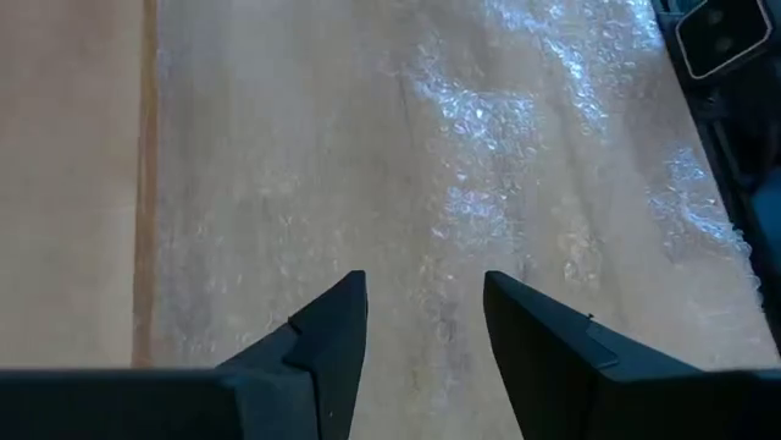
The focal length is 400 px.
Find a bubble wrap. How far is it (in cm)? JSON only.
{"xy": [430, 141], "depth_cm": 20.7}
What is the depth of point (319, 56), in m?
0.211
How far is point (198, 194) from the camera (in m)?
0.180
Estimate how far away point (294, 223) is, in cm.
18.3
